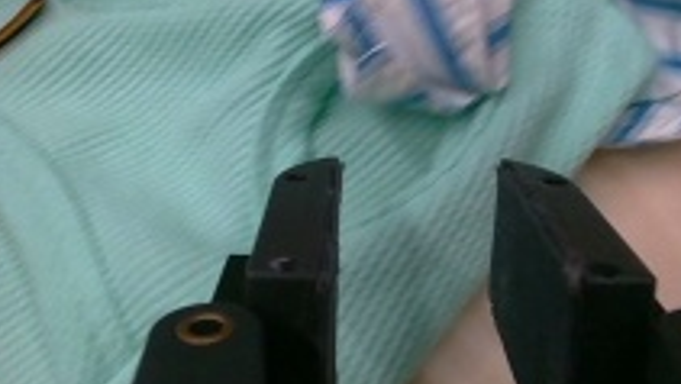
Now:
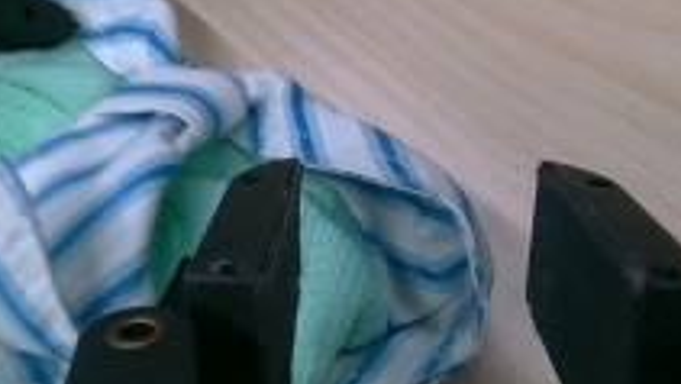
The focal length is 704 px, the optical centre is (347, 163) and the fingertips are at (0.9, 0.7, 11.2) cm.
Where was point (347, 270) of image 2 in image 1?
[629, 50]
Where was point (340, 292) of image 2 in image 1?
[619, 72]
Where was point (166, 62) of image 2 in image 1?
out of view
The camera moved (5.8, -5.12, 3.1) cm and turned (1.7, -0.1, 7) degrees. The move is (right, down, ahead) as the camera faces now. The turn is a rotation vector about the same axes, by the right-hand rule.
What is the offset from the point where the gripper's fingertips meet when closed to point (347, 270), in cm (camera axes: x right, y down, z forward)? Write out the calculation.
Same point in image 1: (629, 50)
Lens distortion: small
Without the rotation = (629, 50) rotated by (-1.7, 0.1, -7) degrees = (614, 38)
Disparity in x = 614 - 347 = 267 px
Pixels from centre = 614 - 347 = 267 px
Depth = (focal length * move right - pixels from centre * move ahead) / disparity = (704 * 5.8 - 267 * 3.1) / 267 = (4083.2 - 827.7) / 267 = 3255.5 / 267 = 12.2 cm
Right of the camera = (x - centre x) * depth / focal length = (347 - 347) * 12.2 / 704 = 0.0 cm
Down from the camera = (y - centre y) * depth / focal length = (270 - 163) * 12.2 / 704 = 1.9 cm
From the fingertips = (right, down, depth) - fingertips = (0.0, 1.9, 12.2) - (0.9, 0.7, 11.2) = (-0.9, 1.2, 1.0) cm
Between the fingers? maybe
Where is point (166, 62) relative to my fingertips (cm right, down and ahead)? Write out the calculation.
Same point in image 1: out of view, so can't triangulate
Depth: about 16.1 cm
Right of the camera = (x - centre x) * depth / focal length = (166 - 347) * 16.1 / 704 = -4.1 cm
Down from the camera = (y - centre y) * depth / focal length = (62 - 163) * 16.1 / 704 = -2.3 cm
From the fingertips = (right, down, depth) - fingertips = (-4.1, -2.3, 16.1) - (0.9, 0.7, 11.2) = (-5.0, -3.0, 4.9) cm
Between the fingers? no
